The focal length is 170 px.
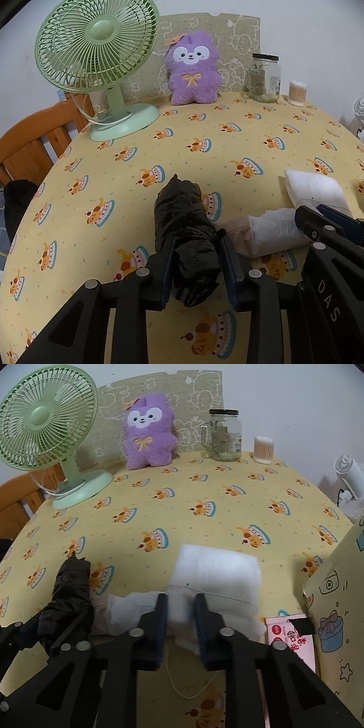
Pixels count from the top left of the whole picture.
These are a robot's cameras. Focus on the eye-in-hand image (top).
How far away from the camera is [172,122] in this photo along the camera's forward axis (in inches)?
13.07

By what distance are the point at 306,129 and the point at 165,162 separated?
27.9 cm

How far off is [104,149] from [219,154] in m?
0.204

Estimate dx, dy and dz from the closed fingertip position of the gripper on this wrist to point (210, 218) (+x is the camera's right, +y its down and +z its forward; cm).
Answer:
(1.5, -1.2, 2.6)

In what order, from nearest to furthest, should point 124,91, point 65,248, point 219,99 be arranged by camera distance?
point 65,248
point 219,99
point 124,91

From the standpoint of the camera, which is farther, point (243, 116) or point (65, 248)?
point (243, 116)

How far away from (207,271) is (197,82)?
408mm

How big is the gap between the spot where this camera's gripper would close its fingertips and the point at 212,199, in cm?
5.5

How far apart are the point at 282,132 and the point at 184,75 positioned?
264 millimetres

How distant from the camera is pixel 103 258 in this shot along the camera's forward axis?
0.445 ft

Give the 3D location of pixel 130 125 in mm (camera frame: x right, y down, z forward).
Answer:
(-107, -117, 329)

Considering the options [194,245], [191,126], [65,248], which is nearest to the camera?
[194,245]

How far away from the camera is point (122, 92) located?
18.85 inches

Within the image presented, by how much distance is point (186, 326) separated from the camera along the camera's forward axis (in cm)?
8.7

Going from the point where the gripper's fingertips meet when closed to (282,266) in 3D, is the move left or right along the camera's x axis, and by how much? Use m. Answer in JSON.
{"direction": "right", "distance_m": 0.067}

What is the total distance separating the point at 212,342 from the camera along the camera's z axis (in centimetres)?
7.6

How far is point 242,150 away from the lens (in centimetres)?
22.7

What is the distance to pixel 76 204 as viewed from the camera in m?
0.195

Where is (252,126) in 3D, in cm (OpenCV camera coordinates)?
(12.5, -10.2, 28.2)

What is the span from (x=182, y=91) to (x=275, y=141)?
262 mm

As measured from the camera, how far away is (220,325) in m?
0.084

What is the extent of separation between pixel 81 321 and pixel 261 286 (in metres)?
0.075

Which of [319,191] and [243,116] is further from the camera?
[243,116]

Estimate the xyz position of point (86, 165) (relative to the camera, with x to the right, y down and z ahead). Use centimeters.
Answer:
(-16.5, -3.1, 26.4)

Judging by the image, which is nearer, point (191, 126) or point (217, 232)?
point (217, 232)

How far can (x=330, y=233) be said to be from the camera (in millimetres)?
68

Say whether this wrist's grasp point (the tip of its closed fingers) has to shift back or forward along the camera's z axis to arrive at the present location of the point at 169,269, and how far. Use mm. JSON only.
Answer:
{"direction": "back", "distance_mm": 49}
